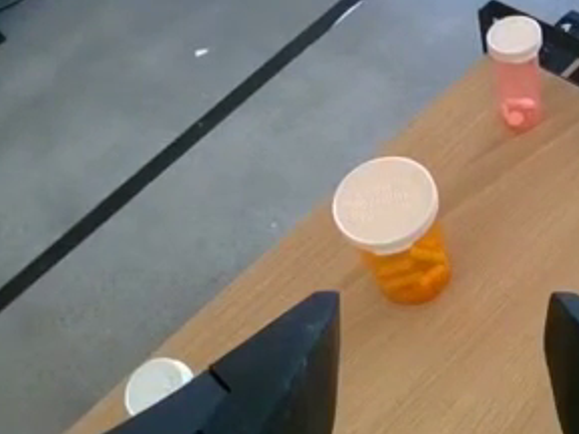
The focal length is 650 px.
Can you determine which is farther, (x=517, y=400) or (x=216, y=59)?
(x=216, y=59)

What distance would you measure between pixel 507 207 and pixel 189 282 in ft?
4.050

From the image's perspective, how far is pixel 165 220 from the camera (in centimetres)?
164.5

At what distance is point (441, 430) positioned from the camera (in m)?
0.288

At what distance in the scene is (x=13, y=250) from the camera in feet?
5.795

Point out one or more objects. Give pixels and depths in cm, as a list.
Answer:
- orange bottle (393, 230): 27.0 cm

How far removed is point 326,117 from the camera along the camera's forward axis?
1.658 meters

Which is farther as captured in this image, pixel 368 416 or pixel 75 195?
pixel 75 195

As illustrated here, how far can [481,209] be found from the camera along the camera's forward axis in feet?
1.117

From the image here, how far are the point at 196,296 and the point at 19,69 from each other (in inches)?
46.36

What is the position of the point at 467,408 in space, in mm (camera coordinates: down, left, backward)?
(88, -82, -289)

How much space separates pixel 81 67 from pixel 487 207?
1977mm

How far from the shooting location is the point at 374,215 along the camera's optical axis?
0.905 feet

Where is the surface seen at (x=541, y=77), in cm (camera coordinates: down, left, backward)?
(-8.2, -14.7, -36.4)

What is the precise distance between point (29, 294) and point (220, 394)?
170.7 centimetres

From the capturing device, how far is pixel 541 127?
350 millimetres

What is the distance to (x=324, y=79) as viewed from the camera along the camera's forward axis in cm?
173.4
